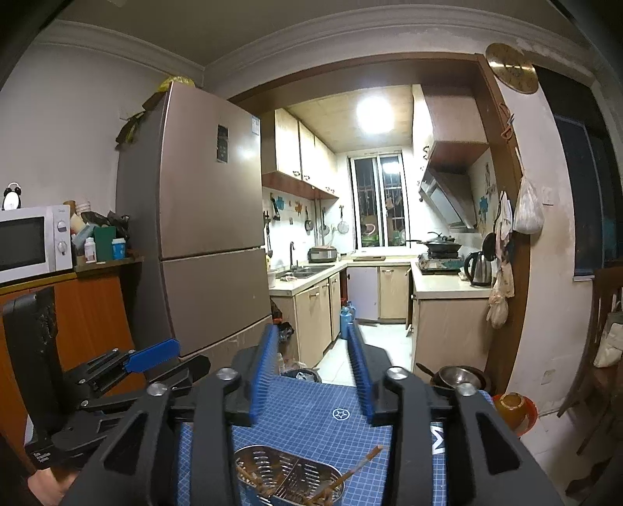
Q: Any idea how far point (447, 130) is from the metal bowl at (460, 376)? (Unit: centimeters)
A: 144.4
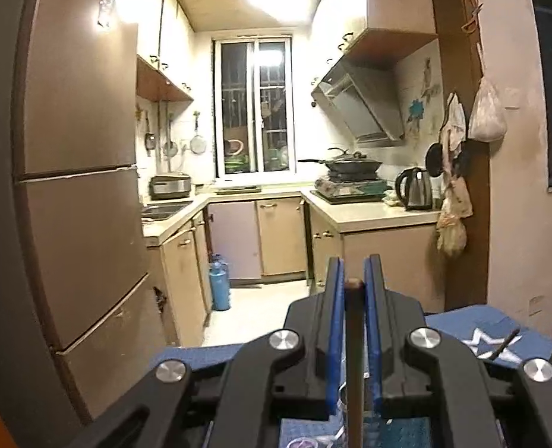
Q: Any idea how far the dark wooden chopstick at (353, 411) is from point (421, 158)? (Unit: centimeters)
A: 192.5
